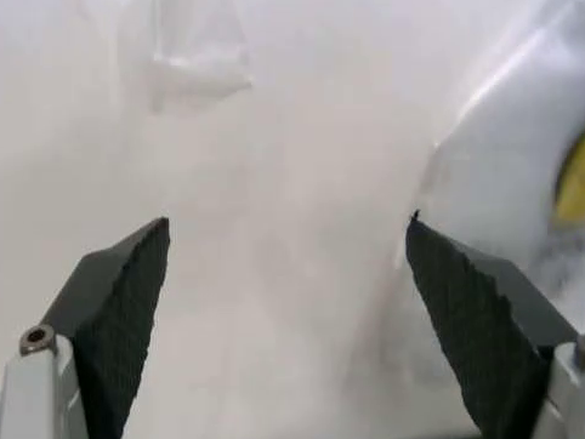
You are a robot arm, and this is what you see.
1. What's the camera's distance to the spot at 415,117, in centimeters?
Around 29.9 cm.
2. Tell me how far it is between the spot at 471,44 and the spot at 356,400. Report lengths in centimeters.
Around 29.0 cm.
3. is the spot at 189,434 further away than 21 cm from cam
Yep.
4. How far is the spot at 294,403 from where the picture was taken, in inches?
Around 15.9 in.
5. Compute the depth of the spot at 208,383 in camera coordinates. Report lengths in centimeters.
Around 34.5 cm.
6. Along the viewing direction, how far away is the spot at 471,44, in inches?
Around 11.4 in.
